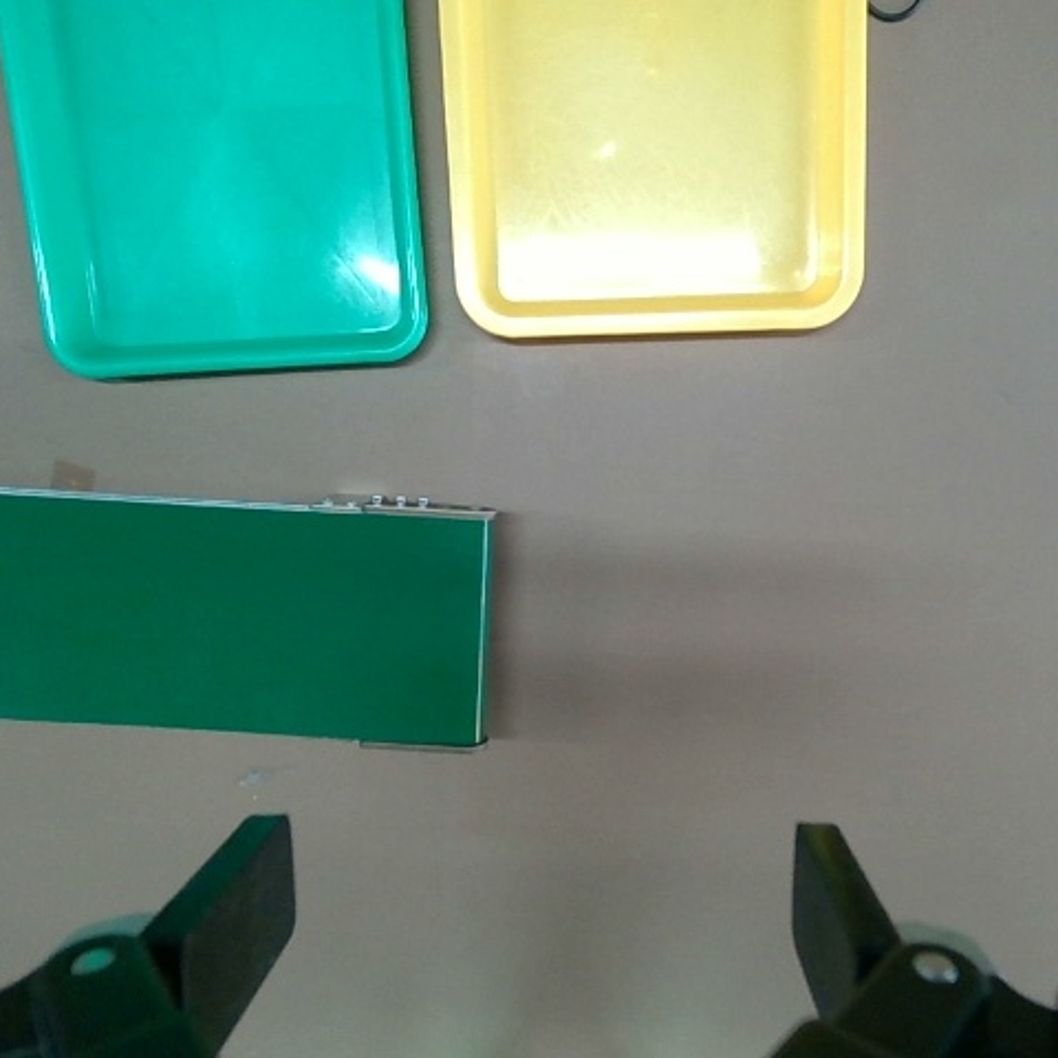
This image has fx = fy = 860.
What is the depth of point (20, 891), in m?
0.644
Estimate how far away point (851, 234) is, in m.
0.552
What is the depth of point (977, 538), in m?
0.606
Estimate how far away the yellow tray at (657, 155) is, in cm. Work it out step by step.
True size ≈ 26.4 cm
Edges: (450, 168), (862, 168)
Size in pixels = 862 − 450 = 412 px
Distance = focal length × true size ÷ size in pixels = 860 × 26.4 ÷ 412 = 55.1 cm
